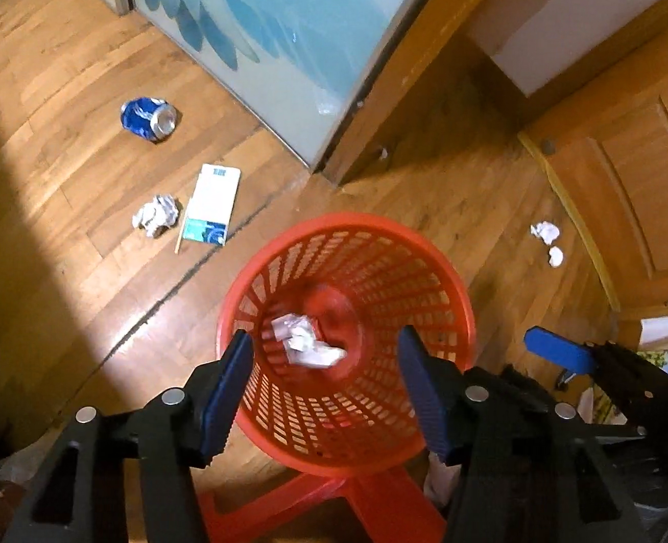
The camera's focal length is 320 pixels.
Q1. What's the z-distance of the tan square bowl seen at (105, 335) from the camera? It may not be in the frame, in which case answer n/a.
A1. n/a

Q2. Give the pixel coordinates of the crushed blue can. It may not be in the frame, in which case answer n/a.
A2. (149, 118)

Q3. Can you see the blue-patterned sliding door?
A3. Yep

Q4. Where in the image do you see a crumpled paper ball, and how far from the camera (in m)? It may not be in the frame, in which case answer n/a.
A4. (156, 215), 0.452 meters

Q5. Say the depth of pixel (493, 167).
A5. I'd say 0.722 meters.

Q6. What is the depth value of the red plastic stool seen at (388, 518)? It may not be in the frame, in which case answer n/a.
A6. Close to 0.280 meters.

